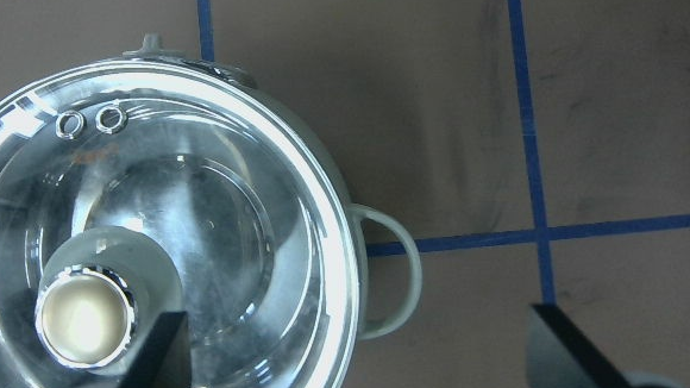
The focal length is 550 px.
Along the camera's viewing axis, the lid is 35.5 cm out.
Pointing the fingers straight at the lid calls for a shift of 10.9 cm to the left and 1.8 cm up.
